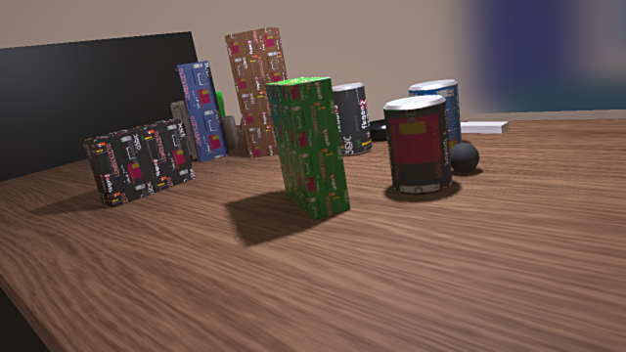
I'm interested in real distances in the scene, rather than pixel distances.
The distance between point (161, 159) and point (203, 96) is 0.22 m.
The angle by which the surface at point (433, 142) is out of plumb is 0 deg.
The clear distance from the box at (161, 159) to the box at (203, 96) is 0.11 m.
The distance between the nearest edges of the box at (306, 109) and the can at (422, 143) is 0.07 m.
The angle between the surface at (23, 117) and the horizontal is 90 deg.
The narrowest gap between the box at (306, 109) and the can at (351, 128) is 0.16 m.
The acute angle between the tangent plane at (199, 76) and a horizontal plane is 90 deg.
